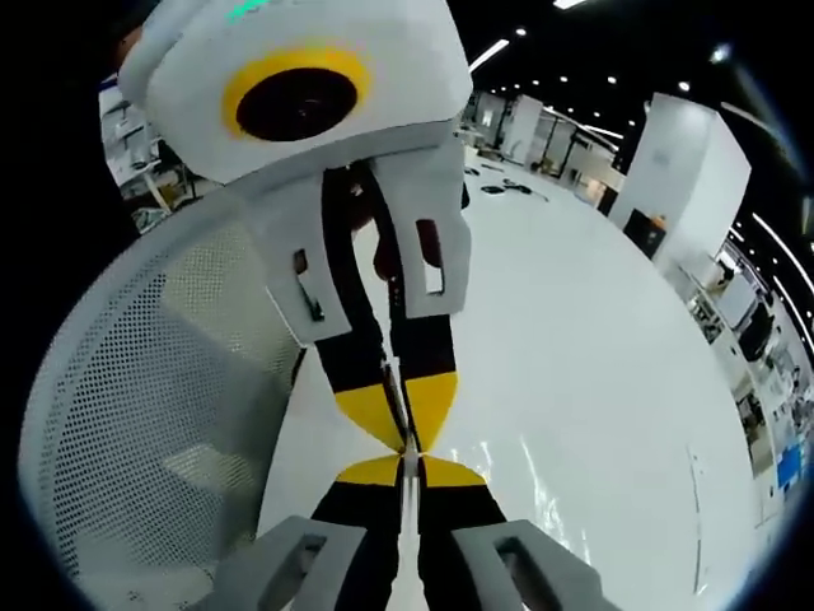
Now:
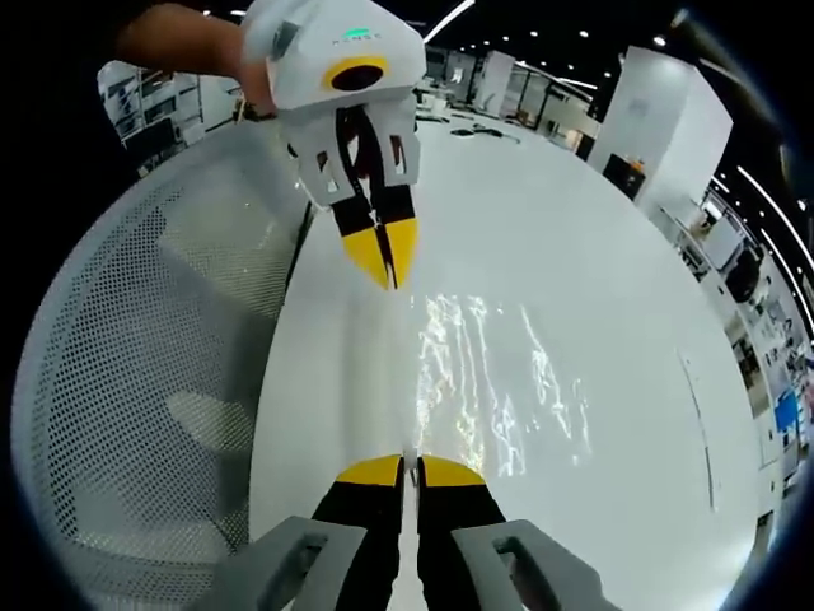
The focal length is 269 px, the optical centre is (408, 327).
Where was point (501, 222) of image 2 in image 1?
[529, 312]
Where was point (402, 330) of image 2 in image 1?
hidden
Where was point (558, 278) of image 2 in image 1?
[582, 383]
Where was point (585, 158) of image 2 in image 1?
[607, 213]
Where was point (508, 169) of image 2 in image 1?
[537, 238]
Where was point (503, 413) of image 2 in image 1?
hidden
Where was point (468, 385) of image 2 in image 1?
hidden
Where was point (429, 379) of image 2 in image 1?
hidden
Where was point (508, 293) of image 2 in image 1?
[528, 410]
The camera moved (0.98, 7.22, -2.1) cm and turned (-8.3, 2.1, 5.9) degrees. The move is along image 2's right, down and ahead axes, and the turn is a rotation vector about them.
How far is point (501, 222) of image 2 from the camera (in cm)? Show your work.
Same point in image 1: (529, 312)
Lens distortion: too large to triangulate
Depth: about 37.1 cm
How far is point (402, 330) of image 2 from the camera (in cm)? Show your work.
Same point in image 1: hidden, so can't triangulate
Depth: about 23.0 cm
